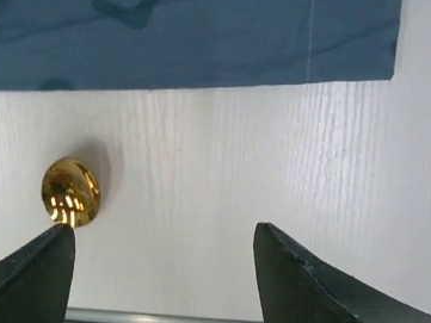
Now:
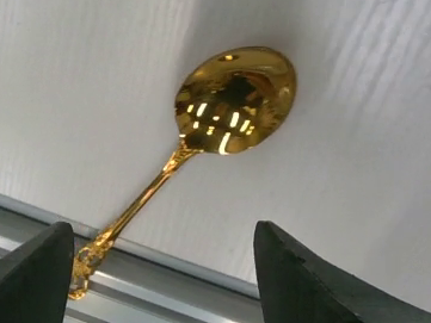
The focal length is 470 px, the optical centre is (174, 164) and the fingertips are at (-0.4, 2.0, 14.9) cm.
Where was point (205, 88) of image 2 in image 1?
[45, 188]
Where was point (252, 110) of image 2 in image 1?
[72, 191]
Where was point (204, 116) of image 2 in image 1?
[56, 204]
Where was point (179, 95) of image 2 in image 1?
[39, 196]
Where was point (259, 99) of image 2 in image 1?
[68, 184]
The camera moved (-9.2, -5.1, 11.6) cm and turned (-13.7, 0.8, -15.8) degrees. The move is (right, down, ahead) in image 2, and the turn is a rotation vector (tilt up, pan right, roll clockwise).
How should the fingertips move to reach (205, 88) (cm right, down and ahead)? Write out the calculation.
In image 1: (45, 188)
Lens distortion: small
With the camera's turn undone = (45, 188) rotated by (13.7, -0.8, 15.8) degrees = (49, 37)
Shift in x = 49 - 205 = -156 px
Pixels from centre = 49 - 174 = -125 px
Depth = (focal length * move right - pixels from centre * move ahead) / shift = (470 * (-9.2) - (-125) * 11.6) / (-156) = (-4324 - (-1450)) / (-156) = -2874 / (-156) = 18.4 cm
Right of the camera = (x - centre x) * depth / focal length = (205 - 174) * 18.4 / 470 = 1.2 cm
Down from the camera = (y - centre y) * depth / focal length = (88 - 164) * 18.4 / 470 = -3.0 cm
Offset = (right, down, depth) - fingertips = (1.2, -3.0, 18.4) - (-0.4, 2.0, 14.9) = (1.6, -5.0, 3.5) cm
Between the fingers? no
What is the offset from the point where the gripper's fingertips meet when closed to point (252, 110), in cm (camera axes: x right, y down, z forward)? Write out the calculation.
In image 1: (72, 191)
Lens distortion: small
With the camera's turn undone = (72, 191) rotated by (13.7, -0.8, 15.8) degrees = (75, 48)
Shift in x = 75 - 252 = -177 px
Pixels from centre = 75 - 174 = -99 px
Depth = (focal length * move right - pixels from centre * move ahead) / shift = (470 * (-9.2) - (-99) * 11.6) / (-177) = (-4324 - (-1148.4)) / (-177) = -3175.6 / (-177) = 17.9 cm
Right of the camera = (x - centre x) * depth / focal length = (252 - 174) * 17.9 / 470 = 3.0 cm
Down from the camera = (y - centre y) * depth / focal length = (110 - 164) * 17.9 / 470 = -2.1 cm
Offset = (right, down, depth) - fingertips = (3.0, -2.1, 17.9) - (-0.4, 2.0, 14.9) = (3.4, -4.1, 3.0) cm
Between the fingers? no
